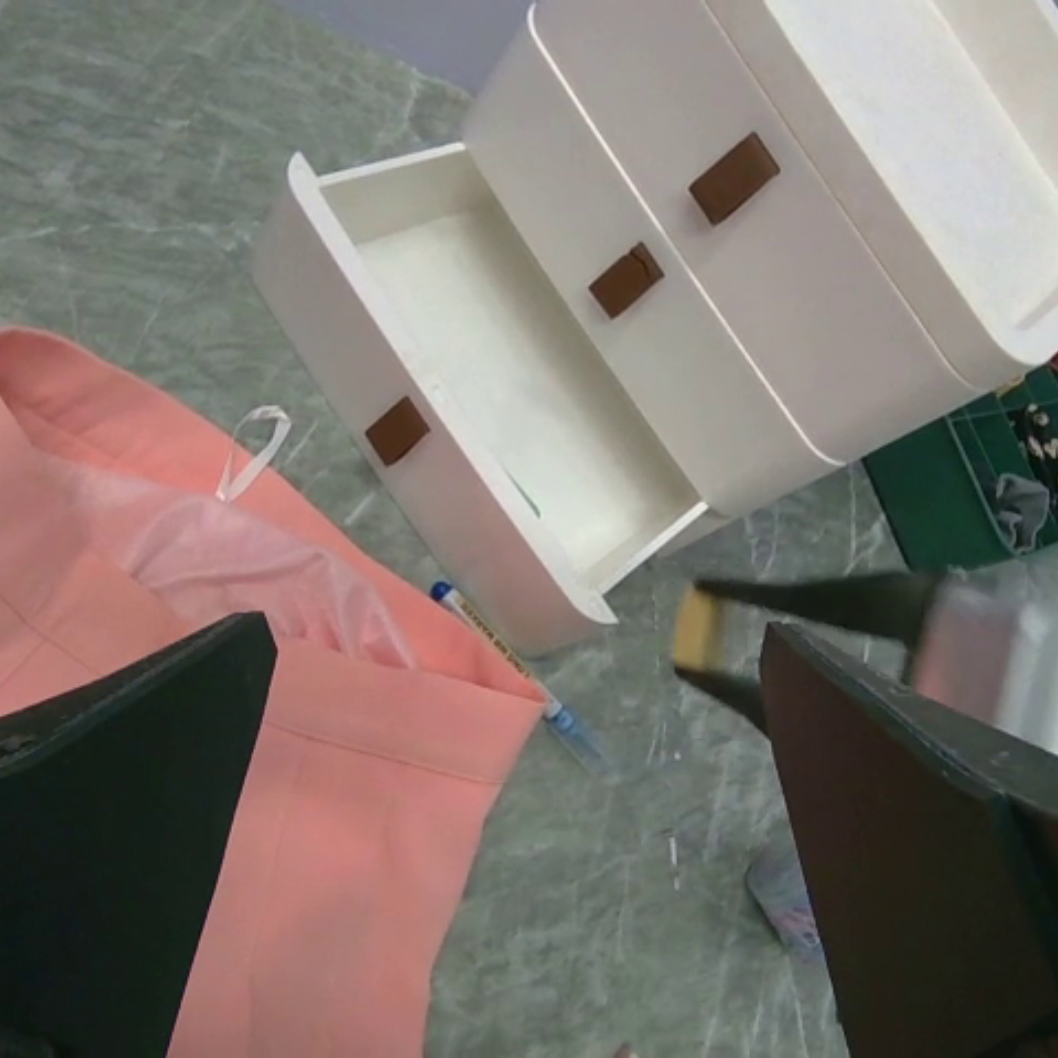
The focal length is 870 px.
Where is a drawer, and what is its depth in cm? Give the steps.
Position in the image: (666, 342)
Opposite edges: (492, 79), (776, 496)
Apparent size = sqrt((776 - 492)^2 + (496 - 79)^2) = 505 px
Physical size ≈ 25.6 cm
Depth = focal length * physical size / apparent size = 870 * 25.6 / 505 = 44.1 cm
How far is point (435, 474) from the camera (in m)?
0.421
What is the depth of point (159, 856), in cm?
10.8
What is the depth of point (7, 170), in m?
0.408
